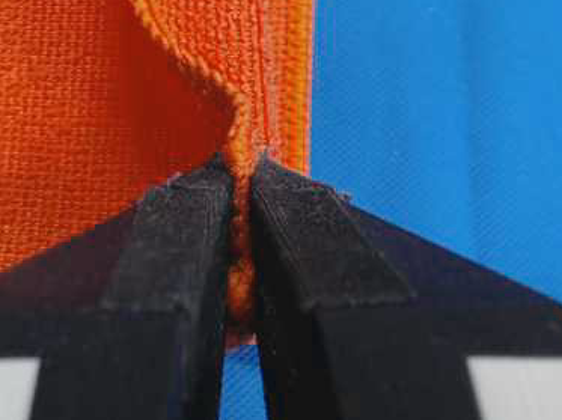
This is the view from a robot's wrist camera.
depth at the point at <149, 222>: 11 cm.
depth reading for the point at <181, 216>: 11 cm.
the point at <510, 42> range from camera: 24 cm.
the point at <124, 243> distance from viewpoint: 10 cm.
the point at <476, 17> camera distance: 24 cm.
